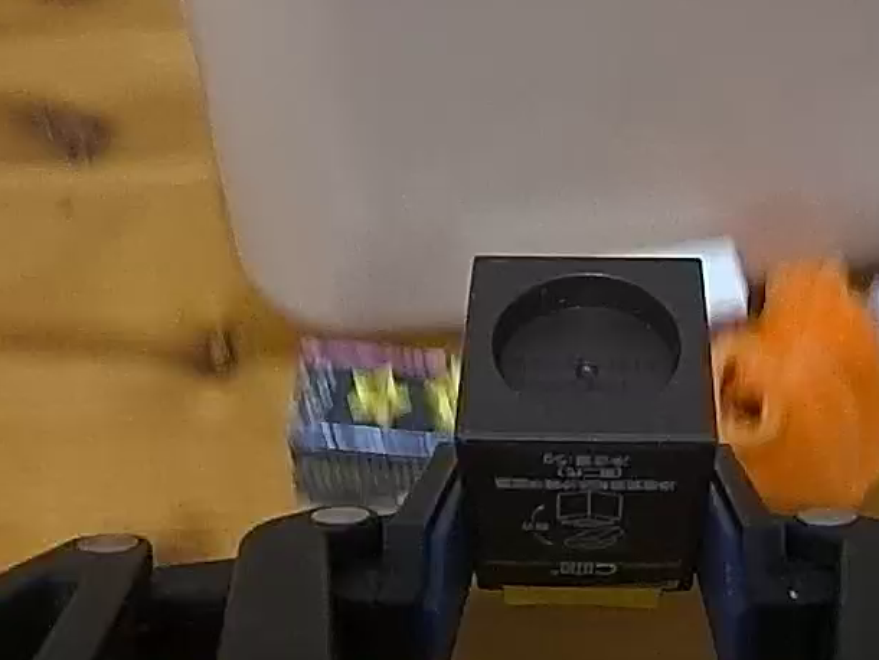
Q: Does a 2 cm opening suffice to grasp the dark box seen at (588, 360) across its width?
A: no
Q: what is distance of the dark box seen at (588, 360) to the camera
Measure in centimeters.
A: The depth is 13.7 cm.
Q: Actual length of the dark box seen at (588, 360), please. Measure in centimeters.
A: Maybe 4.4 cm.
